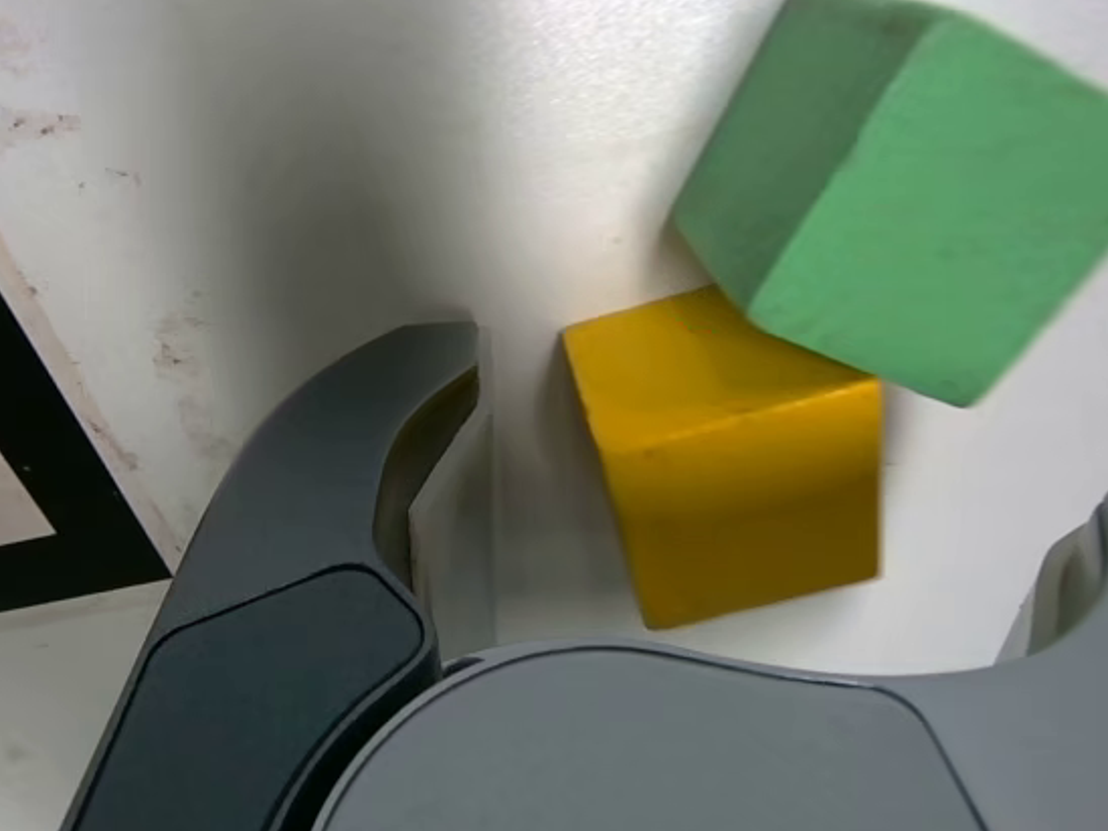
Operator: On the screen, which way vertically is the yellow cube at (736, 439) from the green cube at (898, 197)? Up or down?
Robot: down
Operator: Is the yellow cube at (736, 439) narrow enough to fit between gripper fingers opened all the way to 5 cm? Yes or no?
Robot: yes
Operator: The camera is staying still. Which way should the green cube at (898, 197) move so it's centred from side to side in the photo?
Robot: left
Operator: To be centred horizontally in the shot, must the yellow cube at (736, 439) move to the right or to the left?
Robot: left
